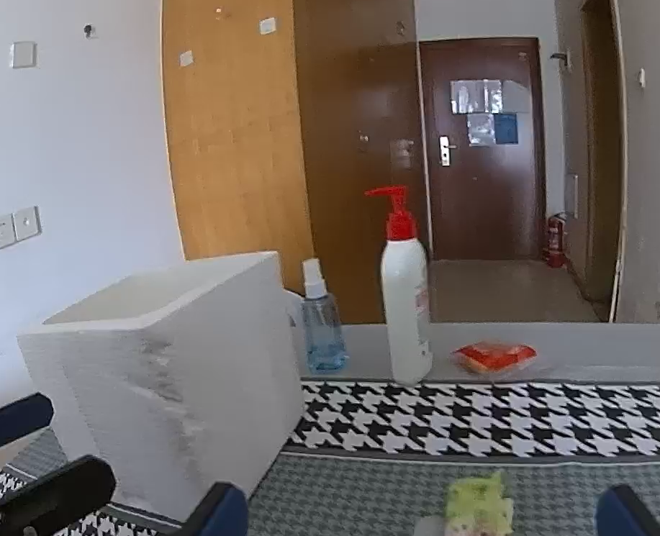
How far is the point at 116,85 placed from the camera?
4.523 feet

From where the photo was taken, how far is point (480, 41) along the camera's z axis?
3.336 meters

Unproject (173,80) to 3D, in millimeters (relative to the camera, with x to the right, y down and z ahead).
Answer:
(-647, -770, 1587)

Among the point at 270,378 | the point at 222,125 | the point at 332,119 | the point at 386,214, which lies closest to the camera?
the point at 270,378

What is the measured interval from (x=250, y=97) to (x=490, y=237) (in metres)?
2.813

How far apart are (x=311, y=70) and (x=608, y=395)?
4.958ft

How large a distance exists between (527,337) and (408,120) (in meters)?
2.936

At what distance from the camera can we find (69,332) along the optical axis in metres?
0.260

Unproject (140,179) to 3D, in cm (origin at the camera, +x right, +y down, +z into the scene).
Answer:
(-71.4, -35.6, 153.2)

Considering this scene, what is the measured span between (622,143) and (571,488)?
2013 mm

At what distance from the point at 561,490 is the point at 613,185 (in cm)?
264.8

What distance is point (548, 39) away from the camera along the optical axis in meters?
3.116

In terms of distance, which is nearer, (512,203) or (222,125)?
(222,125)

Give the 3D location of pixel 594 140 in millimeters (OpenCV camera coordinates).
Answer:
(1537, -866, 2282)

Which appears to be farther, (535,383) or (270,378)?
(535,383)

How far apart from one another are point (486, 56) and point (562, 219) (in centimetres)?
158.1

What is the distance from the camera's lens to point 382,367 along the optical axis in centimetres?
48.5

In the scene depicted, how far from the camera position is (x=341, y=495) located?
0.293m

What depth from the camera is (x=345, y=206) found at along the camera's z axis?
74.29 inches

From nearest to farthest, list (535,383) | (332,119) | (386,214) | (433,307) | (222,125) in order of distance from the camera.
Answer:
(535,383) < (222,125) < (332,119) < (386,214) < (433,307)

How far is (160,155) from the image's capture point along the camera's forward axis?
1629 mm

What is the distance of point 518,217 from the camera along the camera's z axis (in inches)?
141.80

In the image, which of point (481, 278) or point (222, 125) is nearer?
point (222, 125)
